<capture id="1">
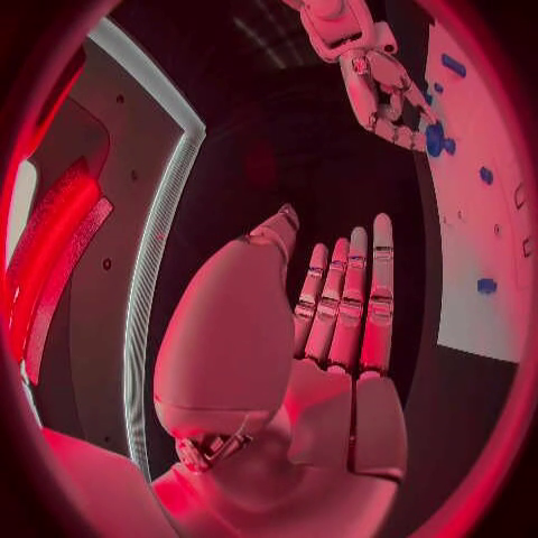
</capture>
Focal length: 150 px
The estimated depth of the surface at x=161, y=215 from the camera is 1166mm.
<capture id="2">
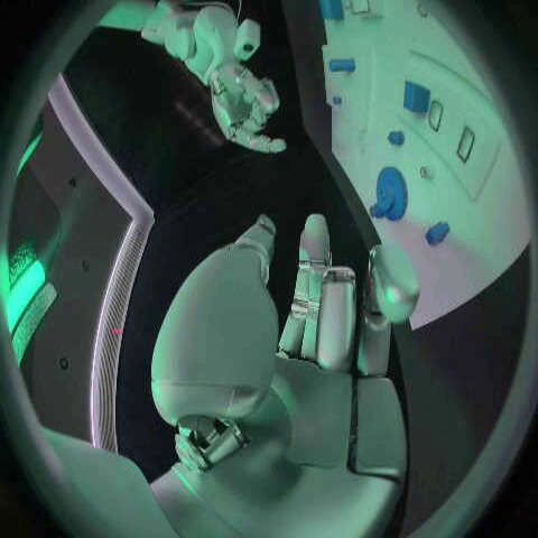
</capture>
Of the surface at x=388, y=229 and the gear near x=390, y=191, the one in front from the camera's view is the gear near x=390, y=191.
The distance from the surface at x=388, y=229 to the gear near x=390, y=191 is 61mm.
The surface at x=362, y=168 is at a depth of 226mm.
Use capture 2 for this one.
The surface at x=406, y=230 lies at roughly 154mm from the camera.
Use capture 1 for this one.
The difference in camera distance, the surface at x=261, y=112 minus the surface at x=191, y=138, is -341mm.
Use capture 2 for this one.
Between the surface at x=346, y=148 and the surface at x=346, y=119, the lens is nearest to the surface at x=346, y=119.
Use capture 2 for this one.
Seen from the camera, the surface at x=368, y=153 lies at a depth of 190mm.
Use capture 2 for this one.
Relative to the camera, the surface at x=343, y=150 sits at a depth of 277mm.
